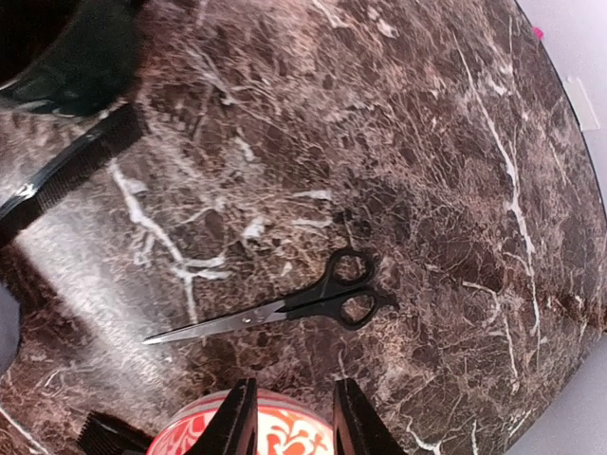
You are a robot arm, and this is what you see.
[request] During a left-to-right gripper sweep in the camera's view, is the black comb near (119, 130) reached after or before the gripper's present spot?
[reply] Before.
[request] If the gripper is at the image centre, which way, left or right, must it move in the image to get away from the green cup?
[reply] Right.
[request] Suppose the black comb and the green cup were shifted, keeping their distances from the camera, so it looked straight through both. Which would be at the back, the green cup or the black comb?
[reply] The black comb.
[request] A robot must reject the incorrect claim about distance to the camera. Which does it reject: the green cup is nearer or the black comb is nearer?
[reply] The black comb is nearer.
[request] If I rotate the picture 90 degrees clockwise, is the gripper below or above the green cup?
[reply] Below.
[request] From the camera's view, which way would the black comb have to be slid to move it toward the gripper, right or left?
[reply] Right.
